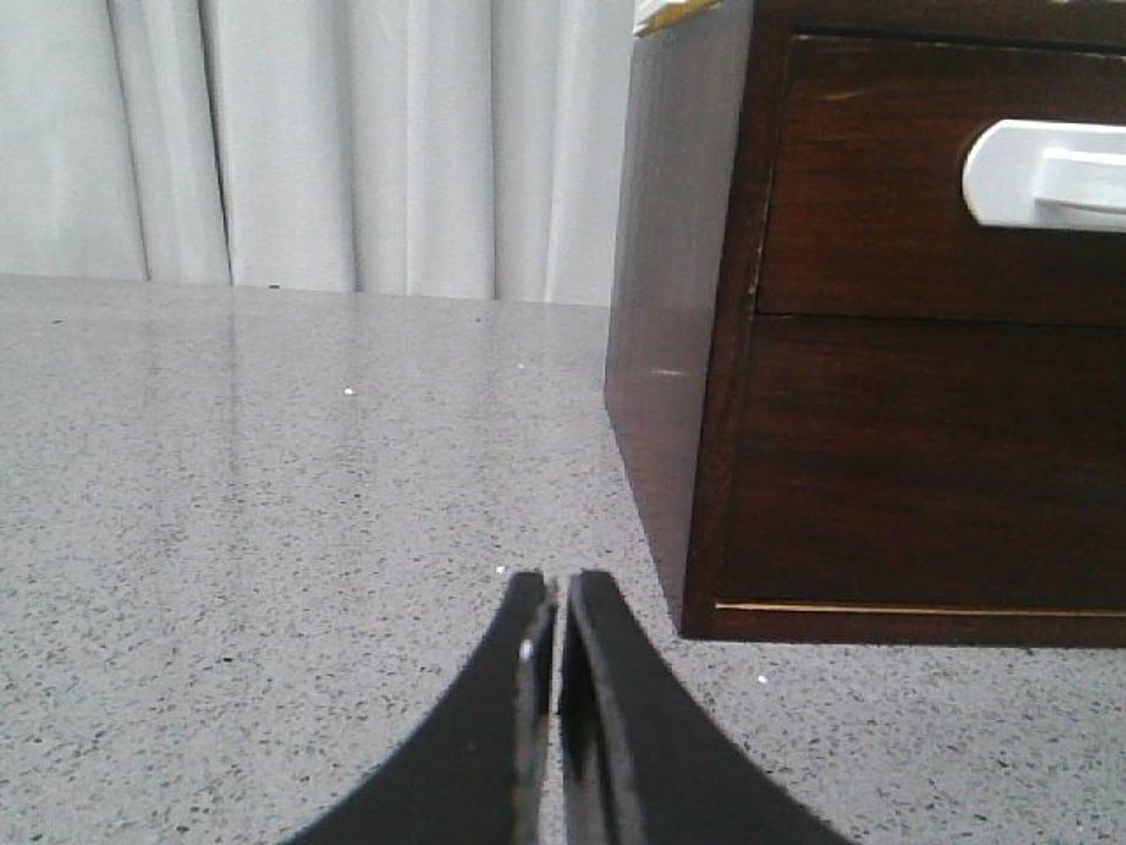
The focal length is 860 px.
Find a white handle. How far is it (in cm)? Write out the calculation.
Position in the image: (1047, 176)
Endpoints: (1042, 227), (1047, 122)
Apparent size = √((1047 − 1042)² + (227 − 122)²) = 105 px
True size ≈ 2.9 cm
Depth = focal length × true size / apparent size = 860 × 2.9 / 105 = 23.8 cm
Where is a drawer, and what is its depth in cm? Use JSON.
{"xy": [880, 212], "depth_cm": 25.7}
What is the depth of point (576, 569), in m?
0.339
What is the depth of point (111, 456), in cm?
41.4
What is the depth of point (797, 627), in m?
0.300
